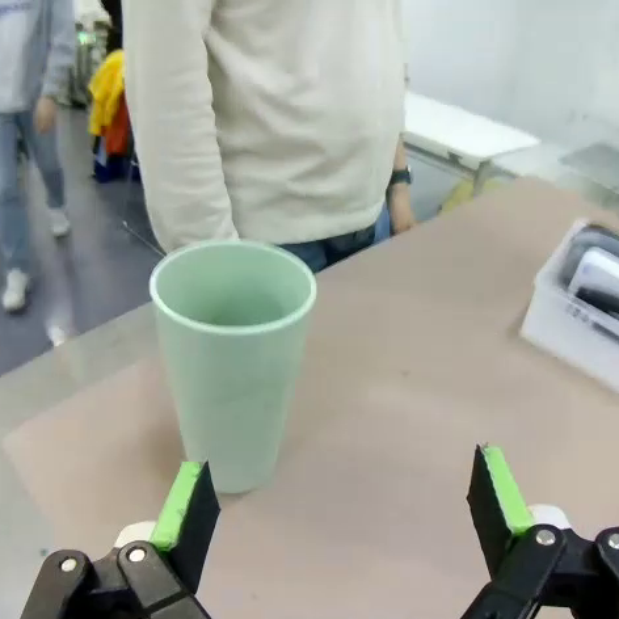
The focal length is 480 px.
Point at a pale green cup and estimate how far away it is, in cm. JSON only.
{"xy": [234, 300], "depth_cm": 30.0}
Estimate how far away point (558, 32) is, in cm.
251.9
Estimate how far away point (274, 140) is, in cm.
53.2
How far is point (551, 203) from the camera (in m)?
0.885
